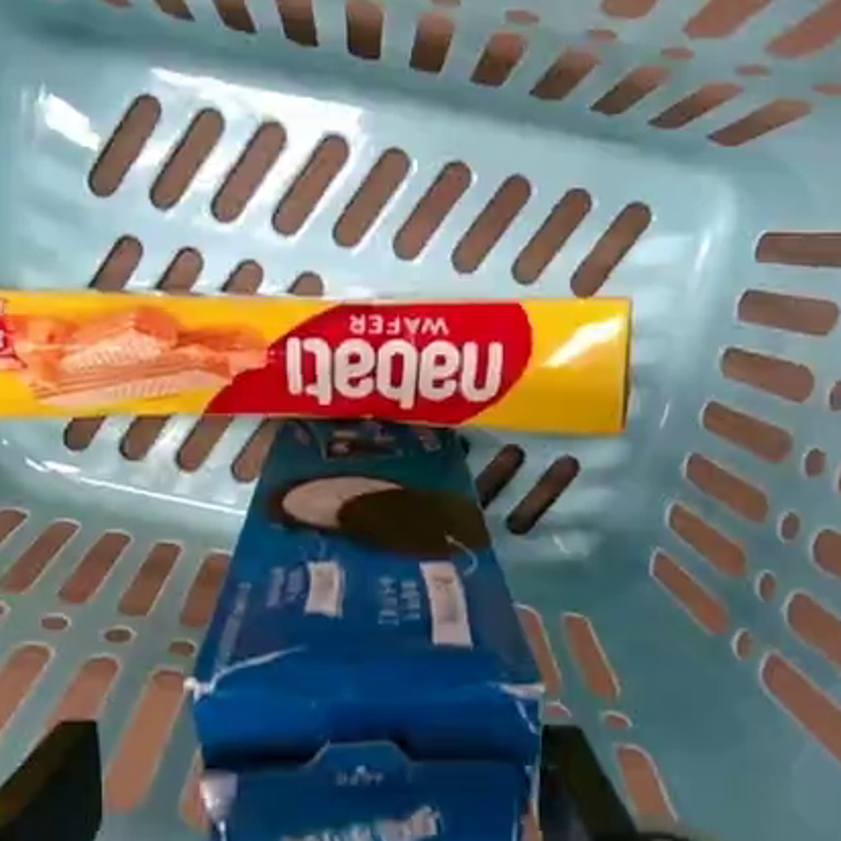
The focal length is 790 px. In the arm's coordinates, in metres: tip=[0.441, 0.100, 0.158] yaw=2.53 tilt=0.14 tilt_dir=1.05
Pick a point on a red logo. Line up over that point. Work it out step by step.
Red logo: at (394, 367)
Going straight down, the gripper lands at: (324, 739)
Offset right in the picture: about 0.015 m
Offset up in the picture: about 0.067 m
Picture right, in the arm's axes = (cos(yaw), sin(yaw)) = (cos(2.53), sin(2.53)) = (-0.819, 0.574)
Picture up, in the arm's axes = (-sin(yaw), cos(yaw)) = (-0.574, -0.819)
Move = offset right * picture right + offset up * picture up = 0.015 * (-0.819, 0.574) + 0.067 * (-0.574, -0.819) = (-0.051, -0.046) m
Goal = tip + move = (0.441, 0.100) + (-0.051, -0.046) = (0.390, 0.054) m
Distance to move = sqrt((-0.051)^2 + (-0.046)^2) = 0.069 m
Lined up before moving (within 0.02 m)? 0.069 >= 0.02, so no
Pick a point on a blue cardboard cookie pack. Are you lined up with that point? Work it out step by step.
Blue cardboard cookie pack: at (367, 697)
Going straight down, the gripper lands at: (324, 739)
Offset right in the picture: about 0.008 m
Offset up in the picture: about 0.019 m
Picture right, in the arm's axes = (cos(yaw), sin(yaw)) = (cos(2.53), sin(2.53)) = (-0.819, 0.574)
Picture up, in the arm's axes = (-sin(yaw), cos(yaw)) = (-0.574, -0.819)
Move = offset right * picture right + offset up * picture up = 0.008 * (-0.819, 0.574) + 0.019 * (-0.574, -0.819) = (-0.017, -0.011) m
Goal = tip + move = (0.441, 0.100) + (-0.017, -0.011) = (0.424, 0.089) m
Distance to move = sqrt((-0.017)^2 + (-0.011)^2) = 0.02025 m
Lined up (within 0.02 m)? 0.02025 >= 0.02, so no
